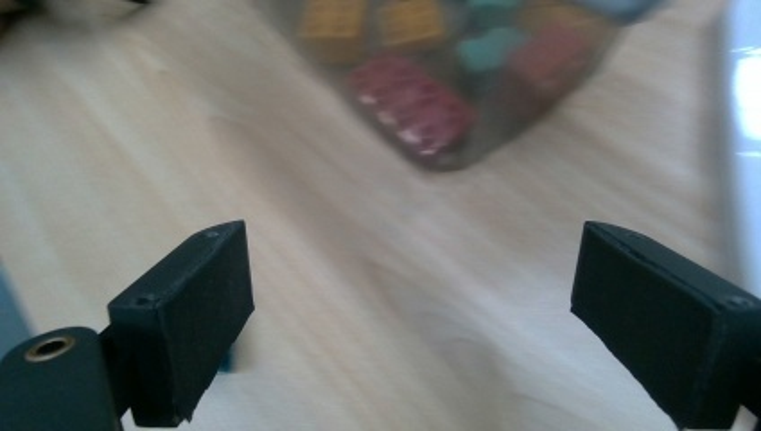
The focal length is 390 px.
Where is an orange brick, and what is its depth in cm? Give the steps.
Position in the image: (331, 31)
Edges: (298, 32), (363, 32)
Span in the image = 363 - 298 = 65 px
True span ≈ 3.5 cm
Distance = focal length · true span / span in the image = 390 · 3.5 / 65 = 21.0 cm
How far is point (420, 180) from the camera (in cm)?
18.6
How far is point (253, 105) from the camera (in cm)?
22.0
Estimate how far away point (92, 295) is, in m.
0.18
